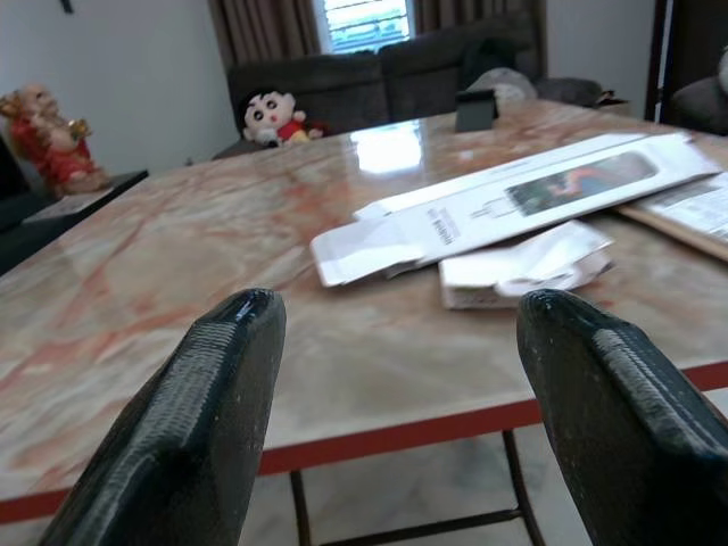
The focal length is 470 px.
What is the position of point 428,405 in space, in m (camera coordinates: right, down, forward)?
(0.030, 0.067, 0.228)

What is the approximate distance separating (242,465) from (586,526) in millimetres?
56

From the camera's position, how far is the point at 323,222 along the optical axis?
486 mm

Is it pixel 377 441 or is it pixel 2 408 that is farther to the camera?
pixel 2 408

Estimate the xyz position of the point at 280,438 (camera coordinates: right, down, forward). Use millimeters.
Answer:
(-43, 83, 225)

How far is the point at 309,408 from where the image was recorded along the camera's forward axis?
0.240 metres

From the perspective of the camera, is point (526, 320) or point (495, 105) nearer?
point (526, 320)

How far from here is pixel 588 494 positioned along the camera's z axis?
0.074m

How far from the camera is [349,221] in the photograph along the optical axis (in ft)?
1.556

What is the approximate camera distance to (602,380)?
68mm

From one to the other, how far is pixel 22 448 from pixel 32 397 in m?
0.052

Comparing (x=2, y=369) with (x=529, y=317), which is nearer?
(x=529, y=317)

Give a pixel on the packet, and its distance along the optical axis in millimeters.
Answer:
(523, 264), 307 millimeters

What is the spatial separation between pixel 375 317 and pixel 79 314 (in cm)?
27.3

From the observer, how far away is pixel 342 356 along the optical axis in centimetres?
27.3

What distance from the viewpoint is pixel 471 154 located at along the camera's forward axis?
0.630 meters

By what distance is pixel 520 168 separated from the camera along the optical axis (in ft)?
1.325

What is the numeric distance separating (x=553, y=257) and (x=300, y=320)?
0.564 ft
